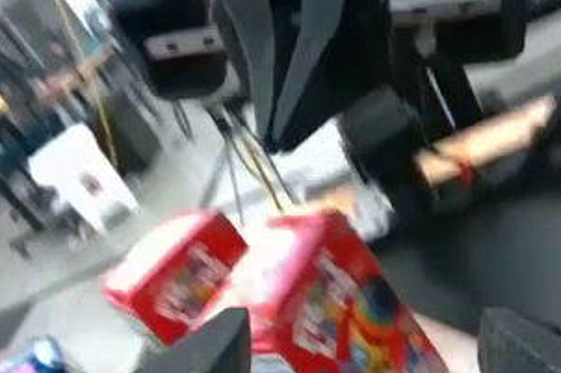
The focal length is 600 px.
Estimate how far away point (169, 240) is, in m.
0.330
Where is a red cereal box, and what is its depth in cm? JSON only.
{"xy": [168, 277], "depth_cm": 31.9}
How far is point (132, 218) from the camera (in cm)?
381.0
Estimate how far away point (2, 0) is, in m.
4.244
